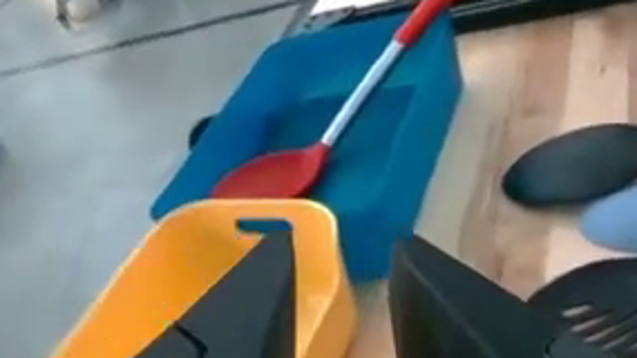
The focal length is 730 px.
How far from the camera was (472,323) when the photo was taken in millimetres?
78

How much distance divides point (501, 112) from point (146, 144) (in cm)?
239.1

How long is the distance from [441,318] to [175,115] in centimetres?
289.7

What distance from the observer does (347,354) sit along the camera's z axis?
0.448 m

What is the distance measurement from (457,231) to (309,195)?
0.141 metres

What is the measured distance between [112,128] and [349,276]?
2746 mm

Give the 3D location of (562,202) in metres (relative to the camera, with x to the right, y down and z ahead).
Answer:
(0.153, 0.014, 0.467)

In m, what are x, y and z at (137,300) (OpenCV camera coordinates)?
(-0.118, 0.079, 0.469)

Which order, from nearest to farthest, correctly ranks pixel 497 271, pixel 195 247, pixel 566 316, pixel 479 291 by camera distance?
pixel 479 291, pixel 566 316, pixel 497 271, pixel 195 247

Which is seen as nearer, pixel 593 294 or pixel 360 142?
pixel 593 294

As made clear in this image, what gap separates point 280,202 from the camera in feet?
1.490

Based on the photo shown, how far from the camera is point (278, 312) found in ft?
0.264

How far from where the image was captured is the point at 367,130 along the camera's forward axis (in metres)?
0.632

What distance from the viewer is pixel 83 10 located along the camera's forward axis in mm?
4678

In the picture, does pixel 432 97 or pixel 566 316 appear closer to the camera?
pixel 566 316

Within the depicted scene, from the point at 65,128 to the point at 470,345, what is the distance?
3420mm

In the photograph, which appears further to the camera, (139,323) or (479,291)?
(139,323)

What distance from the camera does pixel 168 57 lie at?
3.443 m

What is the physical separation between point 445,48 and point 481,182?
13.1cm

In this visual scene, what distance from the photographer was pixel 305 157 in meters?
0.602

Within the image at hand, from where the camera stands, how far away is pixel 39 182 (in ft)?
9.722

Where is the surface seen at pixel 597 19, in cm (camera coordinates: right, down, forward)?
(23.9, -13.8, 62.9)

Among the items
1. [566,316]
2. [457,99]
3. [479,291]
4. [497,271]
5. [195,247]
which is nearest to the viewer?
[479,291]
